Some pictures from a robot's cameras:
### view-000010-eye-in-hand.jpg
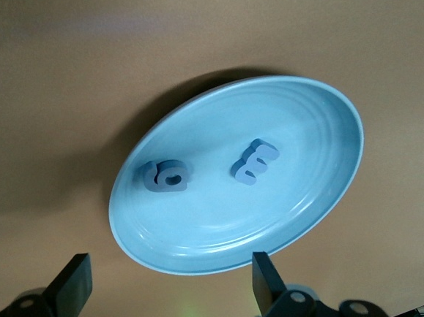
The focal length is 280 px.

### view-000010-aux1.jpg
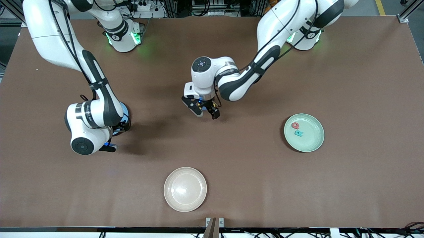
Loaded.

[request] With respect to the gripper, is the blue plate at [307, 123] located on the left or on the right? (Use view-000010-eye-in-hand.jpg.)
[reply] Pretty sure it's right.
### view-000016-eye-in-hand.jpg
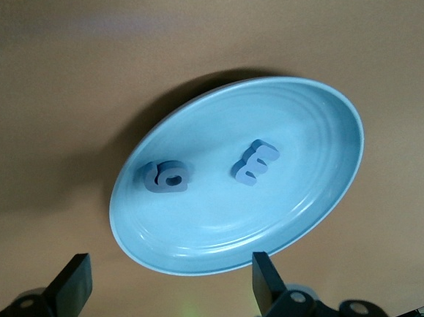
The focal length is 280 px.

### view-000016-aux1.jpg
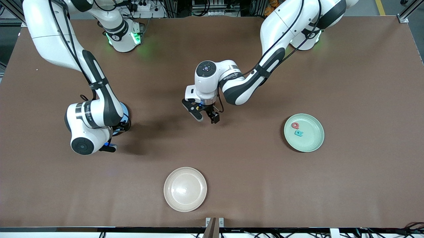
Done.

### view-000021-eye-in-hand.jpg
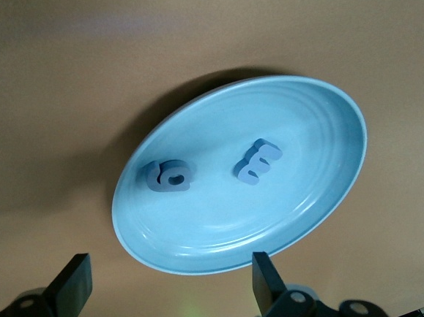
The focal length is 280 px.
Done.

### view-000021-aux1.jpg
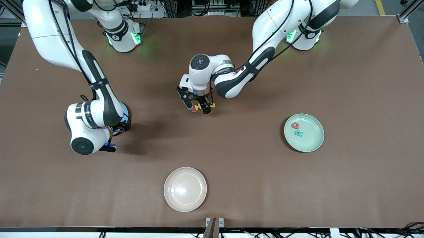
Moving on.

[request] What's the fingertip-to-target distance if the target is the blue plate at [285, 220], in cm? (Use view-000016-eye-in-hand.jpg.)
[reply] About 14.2 centimetres.
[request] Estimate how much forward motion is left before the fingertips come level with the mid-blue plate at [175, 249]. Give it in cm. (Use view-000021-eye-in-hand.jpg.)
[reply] Roughly 8.0 centimetres ahead of the tips.
